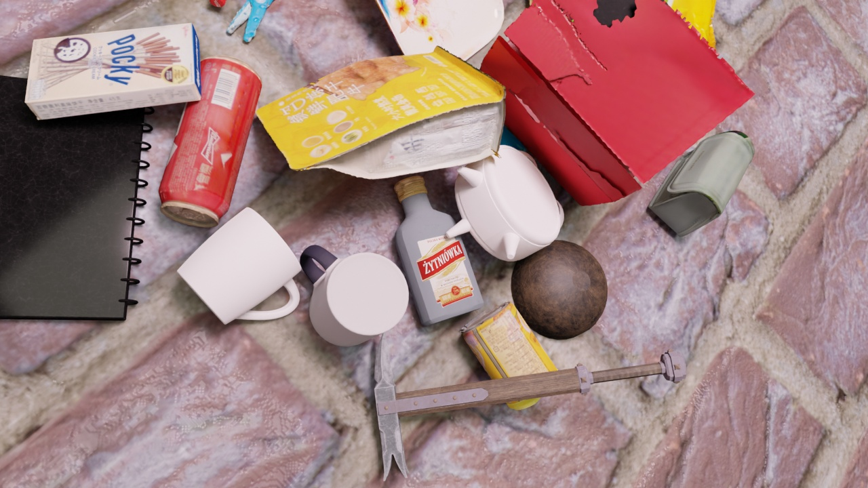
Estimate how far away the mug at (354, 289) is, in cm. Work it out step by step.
Opposite edges: (311, 296), (408, 296)
Physical size ≈ 9.7 cm
Size in pixels = 408 - 311 = 97 px
Focal length ≈ 620 px
Distance from the camera = focal length × physical size / size in pixels = 620 × 9.7 / 97 = 62.0 cm
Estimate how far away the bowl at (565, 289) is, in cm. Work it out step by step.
Opposite edges: (559, 239), (559, 340)
Physical size ≈ 11.8 cm
Size in pixels = 340 - 239 = 101 px
Distance from the camera = focal length × physical size / size in pixels = 620 × 11.8 / 101 = 72.4 cm
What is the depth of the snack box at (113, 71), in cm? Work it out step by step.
Opposite edges: (27, 81), (200, 62)
Physical size ≈ 16.6 cm
Size in pixels = √((200 - 27)² + (81 - 62)²) = 174 px
Distance from the camera = focal length × physical size / size in pixels = 620 × 16.6 / 174 = 59.1 cm
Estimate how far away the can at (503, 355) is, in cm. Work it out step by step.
Opposite edges: (481, 316), (537, 401)
Physical size ≈ 11.2 cm
Size in pixels = √((537 - 481)² + (401 - 316)²) = 102 px
Distance from the camera = focal length × physical size / size in pixels = 620 × 11.2 / 102 = 68.1 cm
